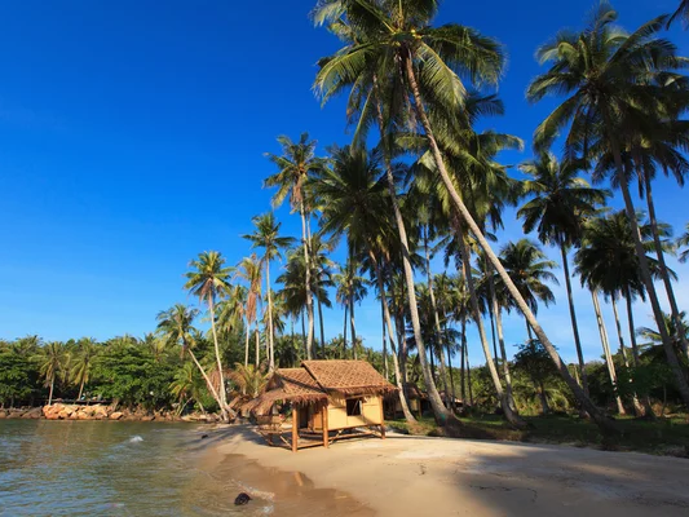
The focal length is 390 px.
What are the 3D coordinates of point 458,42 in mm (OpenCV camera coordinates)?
(4370, -8314, 15125)

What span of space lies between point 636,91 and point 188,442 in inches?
1130

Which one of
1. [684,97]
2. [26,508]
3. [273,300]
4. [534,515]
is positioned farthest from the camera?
[273,300]

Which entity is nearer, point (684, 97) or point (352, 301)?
point (684, 97)

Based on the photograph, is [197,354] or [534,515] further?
[197,354]

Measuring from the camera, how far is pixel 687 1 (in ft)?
38.5

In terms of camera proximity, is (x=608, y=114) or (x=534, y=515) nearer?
(x=534, y=515)

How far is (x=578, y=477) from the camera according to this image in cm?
809

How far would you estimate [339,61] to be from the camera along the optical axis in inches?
567

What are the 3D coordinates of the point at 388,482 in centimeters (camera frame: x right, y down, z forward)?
(107, 544, 957)

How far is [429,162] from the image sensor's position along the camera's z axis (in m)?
19.7

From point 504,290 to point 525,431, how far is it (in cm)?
1667

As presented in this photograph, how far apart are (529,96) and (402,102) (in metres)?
5.65

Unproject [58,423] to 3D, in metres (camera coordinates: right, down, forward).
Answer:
(-28.27, 16.31, 39.21)

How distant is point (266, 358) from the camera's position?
44516mm

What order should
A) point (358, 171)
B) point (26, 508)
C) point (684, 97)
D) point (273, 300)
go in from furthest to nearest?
1. point (273, 300)
2. point (358, 171)
3. point (684, 97)
4. point (26, 508)

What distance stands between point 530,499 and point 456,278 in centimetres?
3053

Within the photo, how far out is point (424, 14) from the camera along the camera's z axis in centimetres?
1547

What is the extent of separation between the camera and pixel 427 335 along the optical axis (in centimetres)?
3484

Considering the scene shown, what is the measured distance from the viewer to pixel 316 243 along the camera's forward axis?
3181 centimetres

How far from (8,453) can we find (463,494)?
22.3m

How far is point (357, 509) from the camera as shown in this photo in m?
8.30

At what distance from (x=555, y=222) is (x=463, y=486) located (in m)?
19.8
